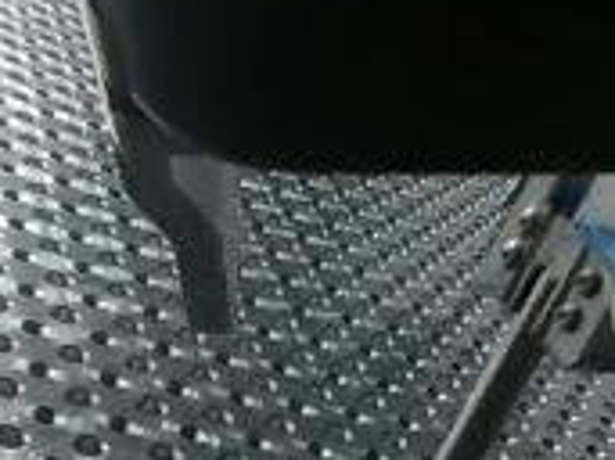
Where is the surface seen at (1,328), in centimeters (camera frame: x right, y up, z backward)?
(-8.7, -2.8, -31.5)

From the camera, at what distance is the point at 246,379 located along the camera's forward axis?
0.342m

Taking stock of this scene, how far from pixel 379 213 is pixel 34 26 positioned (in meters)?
0.193

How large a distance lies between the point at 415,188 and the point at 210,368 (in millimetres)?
253

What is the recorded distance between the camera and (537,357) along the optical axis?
0.196 m

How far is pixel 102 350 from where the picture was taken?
32.4cm

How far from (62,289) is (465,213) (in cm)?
26.9

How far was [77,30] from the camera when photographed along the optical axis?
0.565 metres

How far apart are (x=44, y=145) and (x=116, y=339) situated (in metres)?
0.127

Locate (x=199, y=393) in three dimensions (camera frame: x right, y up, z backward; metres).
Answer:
(-0.032, -0.049, -0.325)

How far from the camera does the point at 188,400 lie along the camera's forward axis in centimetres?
32.3

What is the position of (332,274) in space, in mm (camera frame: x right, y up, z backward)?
(10, -18, -434)

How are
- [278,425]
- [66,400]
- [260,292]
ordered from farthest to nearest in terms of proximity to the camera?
[260,292], [278,425], [66,400]

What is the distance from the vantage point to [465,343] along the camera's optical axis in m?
0.427

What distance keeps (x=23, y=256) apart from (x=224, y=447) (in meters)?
0.099

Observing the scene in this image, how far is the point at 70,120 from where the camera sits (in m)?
0.463

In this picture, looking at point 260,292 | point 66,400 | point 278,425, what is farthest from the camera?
point 260,292

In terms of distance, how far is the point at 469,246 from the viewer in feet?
1.728

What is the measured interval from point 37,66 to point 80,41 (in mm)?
57

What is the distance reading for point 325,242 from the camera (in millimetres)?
459

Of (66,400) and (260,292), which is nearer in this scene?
(66,400)
